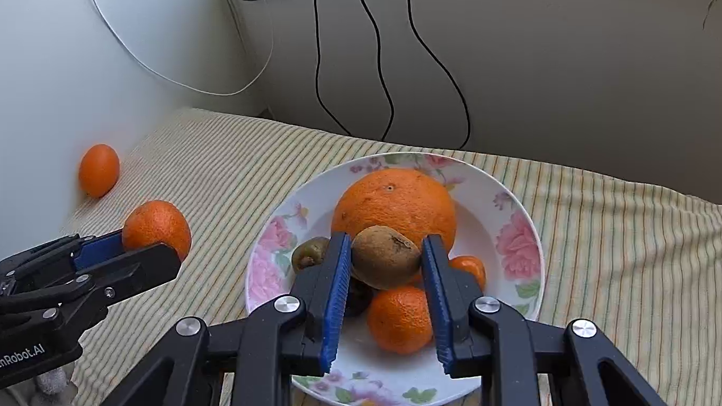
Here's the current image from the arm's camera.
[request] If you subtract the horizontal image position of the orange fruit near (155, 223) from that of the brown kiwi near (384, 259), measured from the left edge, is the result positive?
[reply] yes
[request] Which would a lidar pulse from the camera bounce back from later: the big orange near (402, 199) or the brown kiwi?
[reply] the big orange
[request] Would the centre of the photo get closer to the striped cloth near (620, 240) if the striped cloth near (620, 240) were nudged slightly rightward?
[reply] no
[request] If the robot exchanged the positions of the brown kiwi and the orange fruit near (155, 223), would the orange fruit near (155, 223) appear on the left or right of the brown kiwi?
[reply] right
